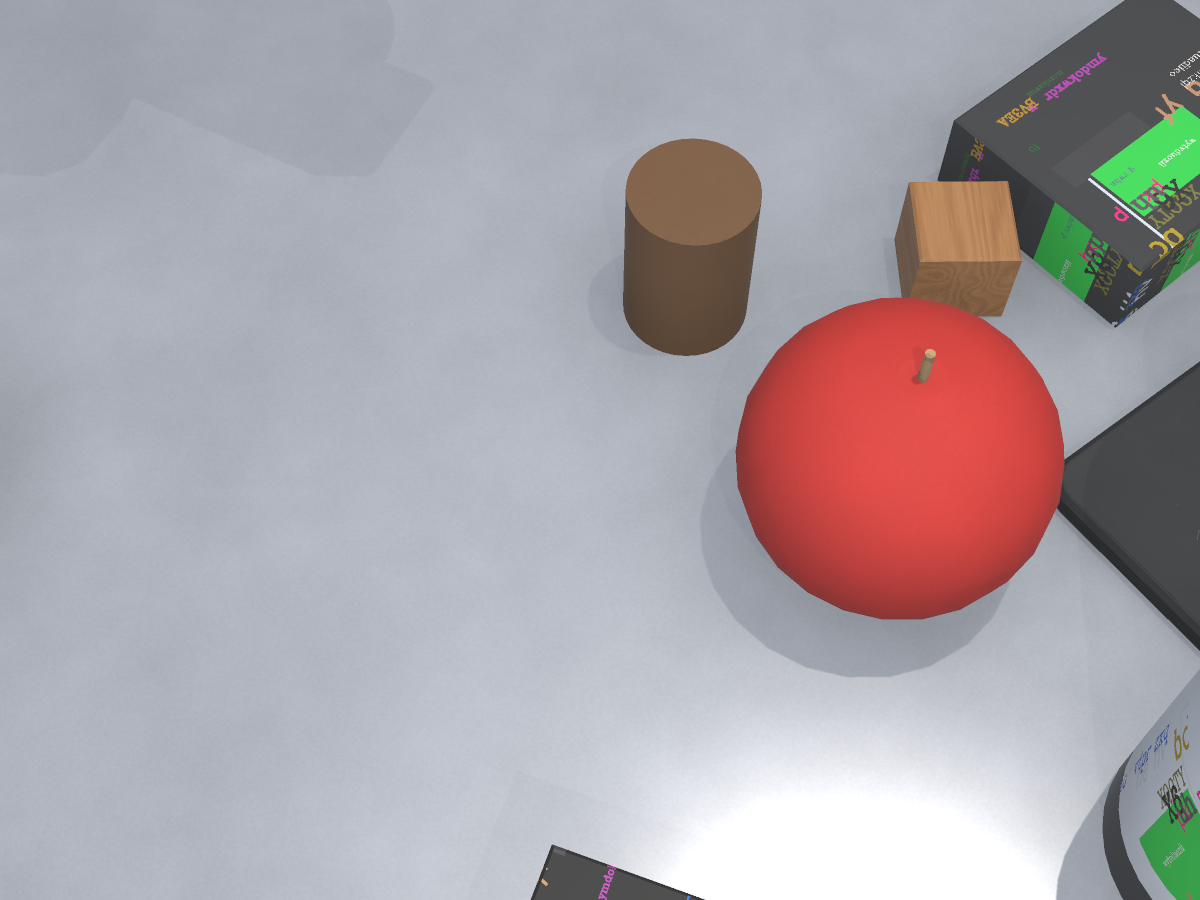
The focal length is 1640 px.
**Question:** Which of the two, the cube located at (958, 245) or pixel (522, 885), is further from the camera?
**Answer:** cube located at (958, 245)

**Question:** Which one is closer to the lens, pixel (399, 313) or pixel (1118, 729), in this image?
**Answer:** pixel (1118, 729)

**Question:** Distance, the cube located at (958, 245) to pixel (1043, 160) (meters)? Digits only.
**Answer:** 0.041

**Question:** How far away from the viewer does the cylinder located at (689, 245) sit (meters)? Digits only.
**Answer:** 0.427

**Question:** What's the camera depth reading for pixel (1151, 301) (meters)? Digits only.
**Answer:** 0.481

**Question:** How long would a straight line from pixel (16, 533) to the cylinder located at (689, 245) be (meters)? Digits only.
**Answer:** 0.197

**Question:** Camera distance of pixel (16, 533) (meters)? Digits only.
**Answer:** 0.442

